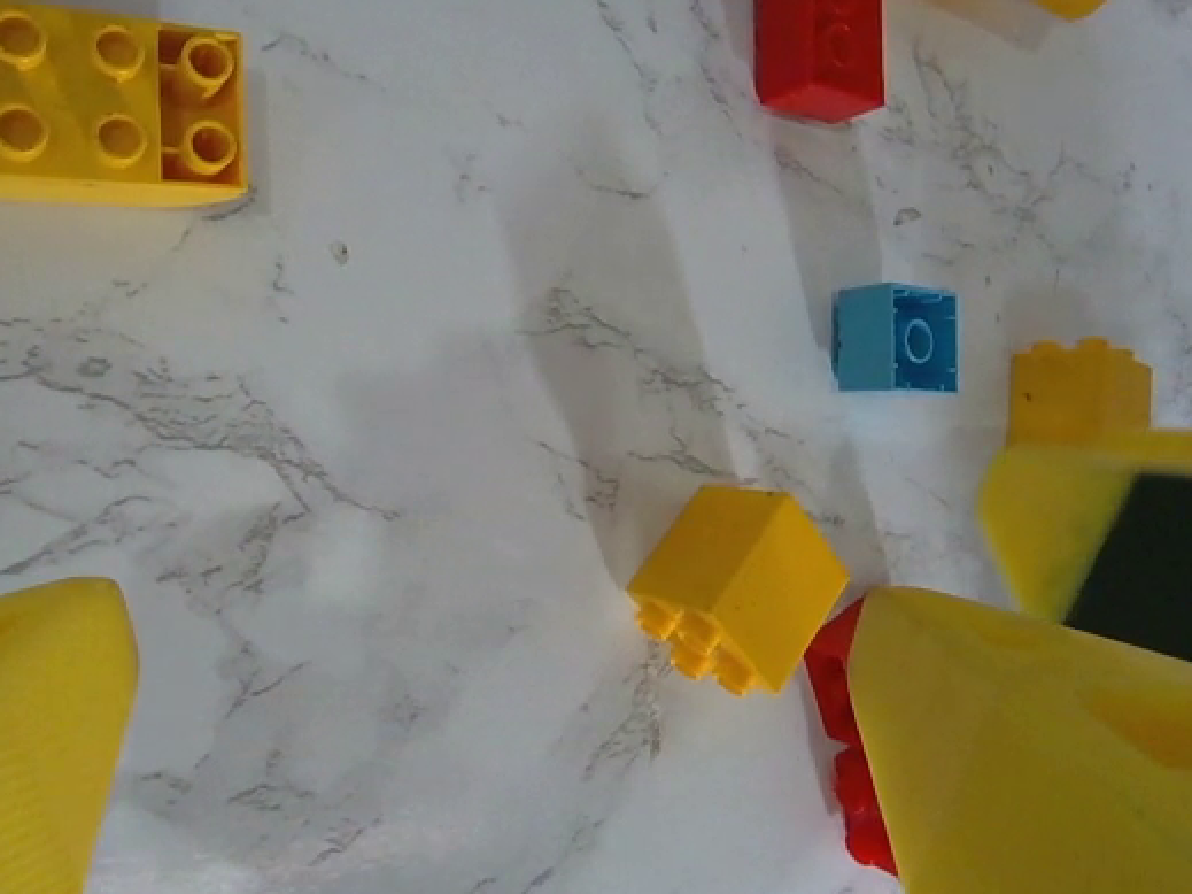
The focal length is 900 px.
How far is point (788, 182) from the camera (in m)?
0.274
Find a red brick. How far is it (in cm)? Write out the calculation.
Location: (821, 21)
Edges: (754, 24), (883, 24)
Apparent size = 883 - 754 = 129 px
True size ≈ 3.7 cm
Distance = focal length * true size / apparent size = 900 * 3.7 / 129 = 25.8 cm
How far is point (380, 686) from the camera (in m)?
0.200
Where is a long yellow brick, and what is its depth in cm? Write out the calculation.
Location: (47, 95)
Edges: (35, 200), (62, 6)
Apparent size = sqrt((62 - 35)^2 + (200 - 6)^2) = 196 px
True size ≈ 3.4 cm
Distance = focal length * true size / apparent size = 900 * 3.4 / 196 = 15.6 cm
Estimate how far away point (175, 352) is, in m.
0.183
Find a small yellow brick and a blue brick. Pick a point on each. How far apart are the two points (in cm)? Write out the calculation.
Small yellow brick: at (740, 589), depth ≈ 21.2 cm
Blue brick: at (896, 338), depth ≈ 26.6 cm
Difference in the image plane ≈ 8.6 cm
Depth difference = 26.6 - 21.2 = 5.4 cm
Distance = sqrt(difference in the image plane^2 + depth difference^2) = sqrt(8.6^2 + 5.4^2) = 10.2 cm
